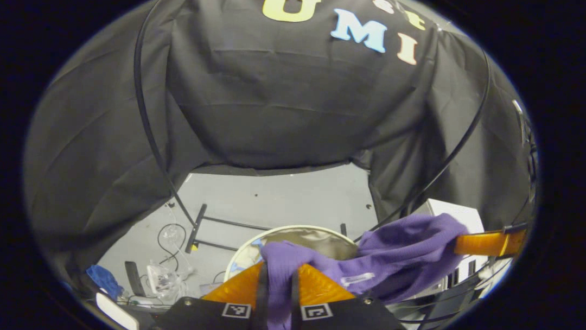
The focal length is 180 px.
**Question:** what's the real distance the spot at pixel (153, 94) to the spot at pixel (310, 83)
**Answer:** about 87.5 cm

**Question:** From the camera, how far is the spot at pixel (163, 99)?
**Answer:** about 71.3 cm

**Question:** Compare the depth of the spot at pixel (184, 243) and the spot at pixel (153, 94). Which is farther?
**Answer:** the spot at pixel (184, 243)

**Question:** Could you estimate how far the spot at pixel (206, 162) is from the camera?
**Answer:** about 120.9 cm

**Question:** camera to the spot at pixel (310, 83) distance pls
**Answer:** about 85.3 cm

**Question:** I need to know: is the spot at pixel (142, 118) over 20 cm from the camera? Write 1 for yes and 0 for no.
**Answer:** 1

